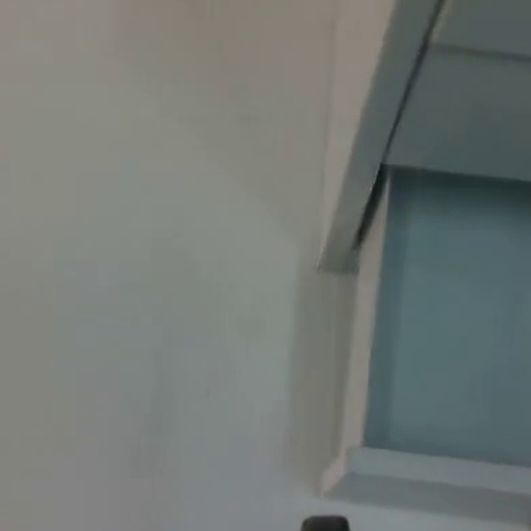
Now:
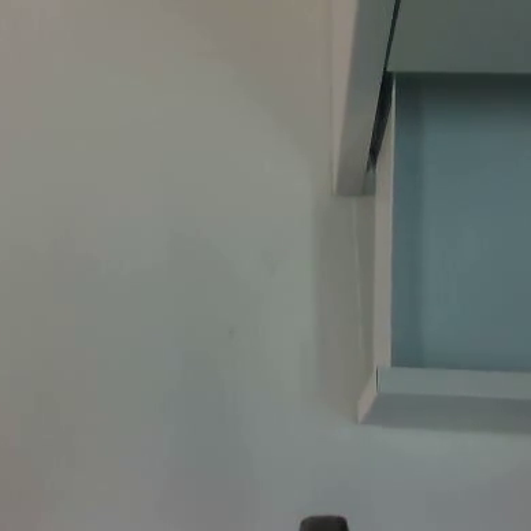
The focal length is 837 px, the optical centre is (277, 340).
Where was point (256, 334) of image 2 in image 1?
[232, 397]
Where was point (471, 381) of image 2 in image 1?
[437, 467]
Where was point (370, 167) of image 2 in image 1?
[355, 246]
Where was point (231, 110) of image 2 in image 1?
[227, 177]
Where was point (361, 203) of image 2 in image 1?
[343, 280]
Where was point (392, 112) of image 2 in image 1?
[383, 202]
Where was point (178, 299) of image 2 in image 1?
[160, 355]
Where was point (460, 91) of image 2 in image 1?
[445, 187]
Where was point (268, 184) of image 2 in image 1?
[256, 252]
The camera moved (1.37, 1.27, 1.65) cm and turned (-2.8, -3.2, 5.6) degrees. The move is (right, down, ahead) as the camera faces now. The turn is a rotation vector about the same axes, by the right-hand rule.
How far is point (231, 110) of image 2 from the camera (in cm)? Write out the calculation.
Same point in image 1: (227, 177)
Lens distortion: small
With the camera's turn undone = (227, 177) rotated by (2.8, 3.2, -5.6) degrees = (256, 138)
Disparity in y = 138 - 110 = 28 px
Pixels from centre = 138 - 340 = -202 px
Depth = (focal length * move down - pixels from centre * move ahead) / disparity = (837 * 1.27 - (-202) * 1.65) / 28 = (1062.99 - (-333.3)) / 28 = 1396.29 / 28 = 49.9 cm
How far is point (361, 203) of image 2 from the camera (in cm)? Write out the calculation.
Same point in image 1: (343, 280)
Lens distortion: small
With the camera's turn undone = (343, 280) rotated by (2.8, 3.2, -5.6) degrees = (382, 230)
Disparity in y = 230 - 203 = 27 px
Pixels from centre = 230 - 340 = -110 px
Depth = (focal length * move down - pixels from centre * move ahead) / disparity = (837 * 1.27 - (-110) * 1.65) / 27 = (1062.99 - (-181.5)) / 27 = 1244.49 / 27 = 46.1 cm
